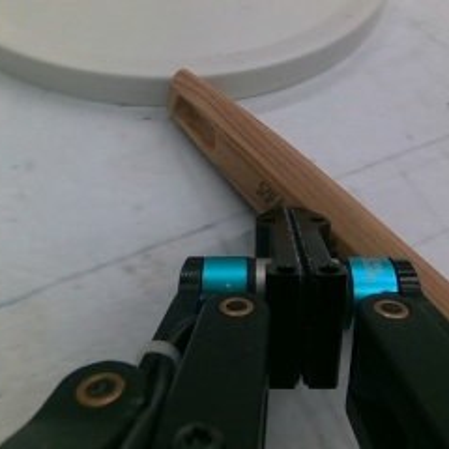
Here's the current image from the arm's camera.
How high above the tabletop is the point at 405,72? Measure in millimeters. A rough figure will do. 0 millimeters.
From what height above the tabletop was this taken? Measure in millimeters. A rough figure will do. 106 millimeters.
